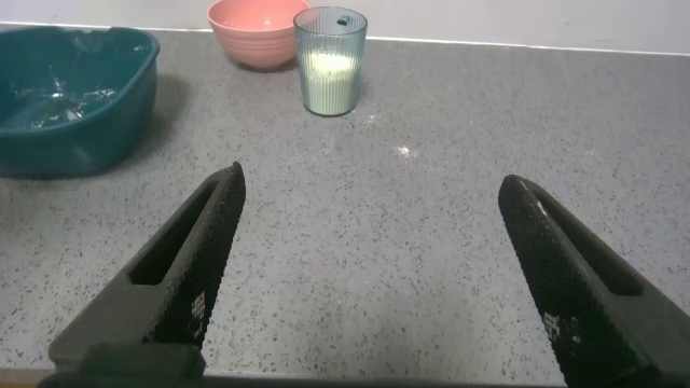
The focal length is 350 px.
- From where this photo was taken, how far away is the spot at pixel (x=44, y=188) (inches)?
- It's 13.8 in away.
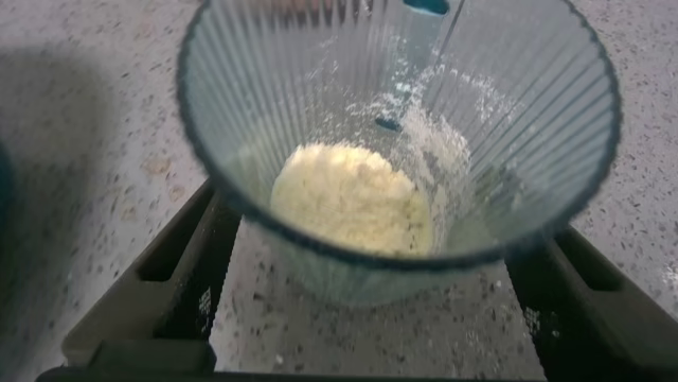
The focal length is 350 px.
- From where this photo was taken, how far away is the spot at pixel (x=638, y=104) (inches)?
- It's 8.1 in away.
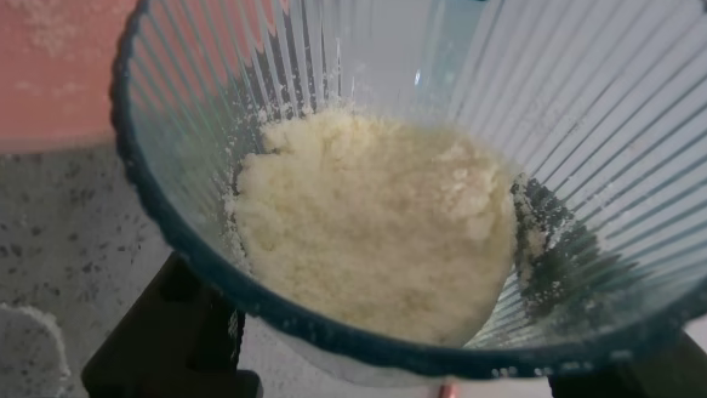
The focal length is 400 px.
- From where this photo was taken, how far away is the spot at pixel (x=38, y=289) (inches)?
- It's 5.2 in away.
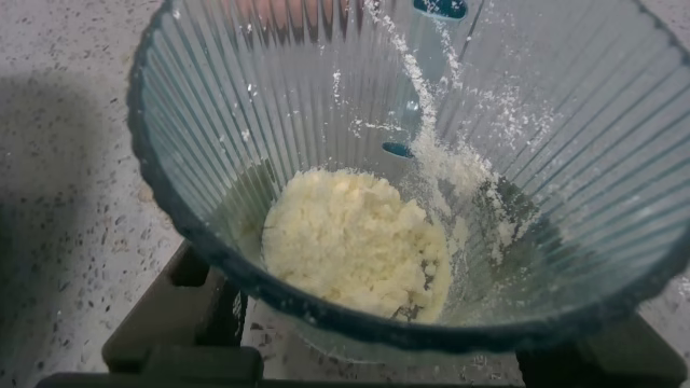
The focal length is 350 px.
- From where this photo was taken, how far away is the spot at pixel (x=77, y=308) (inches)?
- It's 5.8 in away.
